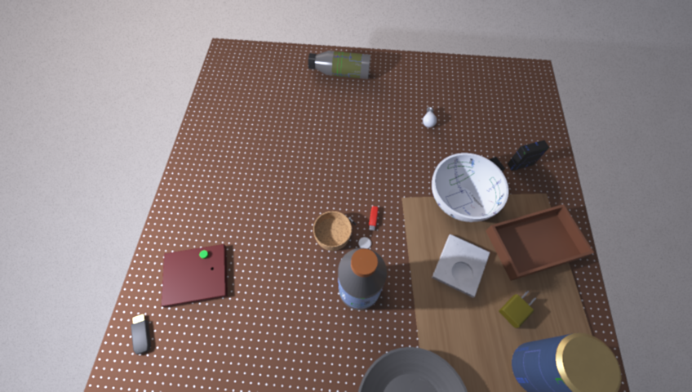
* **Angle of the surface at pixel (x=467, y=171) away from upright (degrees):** 38
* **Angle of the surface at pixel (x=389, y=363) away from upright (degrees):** 57
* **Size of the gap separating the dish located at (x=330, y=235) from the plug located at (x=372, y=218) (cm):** 3
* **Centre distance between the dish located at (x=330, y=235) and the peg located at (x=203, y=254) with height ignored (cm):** 20
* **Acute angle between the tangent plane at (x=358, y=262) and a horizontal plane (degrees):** 0
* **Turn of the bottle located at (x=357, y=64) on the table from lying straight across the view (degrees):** 7
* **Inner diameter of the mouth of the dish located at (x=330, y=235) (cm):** 6
